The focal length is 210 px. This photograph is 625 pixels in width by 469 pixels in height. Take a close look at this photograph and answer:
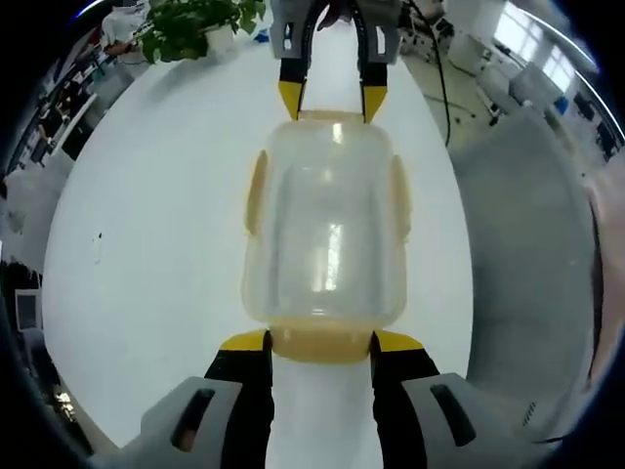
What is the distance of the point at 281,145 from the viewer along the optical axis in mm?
200

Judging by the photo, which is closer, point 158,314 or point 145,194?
point 158,314

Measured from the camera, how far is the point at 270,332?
4.23 inches

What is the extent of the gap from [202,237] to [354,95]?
1.070 feet

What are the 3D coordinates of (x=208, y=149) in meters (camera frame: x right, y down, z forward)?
(-0.164, -0.126, 0.259)

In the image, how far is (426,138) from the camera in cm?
26.7

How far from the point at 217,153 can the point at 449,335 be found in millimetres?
378

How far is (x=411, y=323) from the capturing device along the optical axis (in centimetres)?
18.4

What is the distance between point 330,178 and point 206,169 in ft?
0.587

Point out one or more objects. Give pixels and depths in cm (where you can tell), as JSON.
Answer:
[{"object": "clear plastic food container", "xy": [325, 227]}, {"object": "white worktop", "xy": [156, 225], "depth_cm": 22.0}]

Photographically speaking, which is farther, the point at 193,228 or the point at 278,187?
the point at 193,228

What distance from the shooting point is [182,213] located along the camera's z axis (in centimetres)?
22.5

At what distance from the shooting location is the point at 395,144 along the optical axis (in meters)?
0.259

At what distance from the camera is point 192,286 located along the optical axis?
195mm

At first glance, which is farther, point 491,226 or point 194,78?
point 194,78

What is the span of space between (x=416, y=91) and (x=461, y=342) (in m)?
0.446

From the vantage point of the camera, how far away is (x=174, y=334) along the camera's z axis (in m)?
0.176

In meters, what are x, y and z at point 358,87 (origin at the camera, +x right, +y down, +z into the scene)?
(0.074, -0.272, 0.308)
